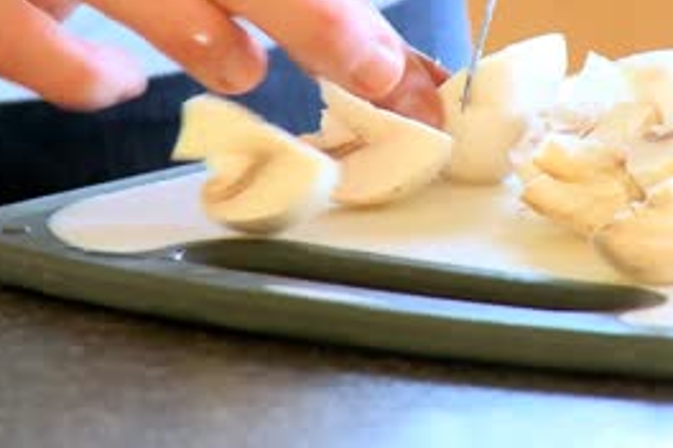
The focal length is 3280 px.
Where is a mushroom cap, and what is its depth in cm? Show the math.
Location: (253, 166)
Endpoints: (182, 118), (317, 212)
Span in the image = √((317 - 182)² + (212 - 118)²) = 165 px
True span ≈ 4.2 cm
Depth = focal length × true span / span in the image = 3280 × 4.2 / 165 = 83.5 cm
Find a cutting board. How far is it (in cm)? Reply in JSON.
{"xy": [449, 283], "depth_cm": 81.6}
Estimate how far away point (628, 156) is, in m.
0.841
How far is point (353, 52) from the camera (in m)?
0.826
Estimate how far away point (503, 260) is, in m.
0.825
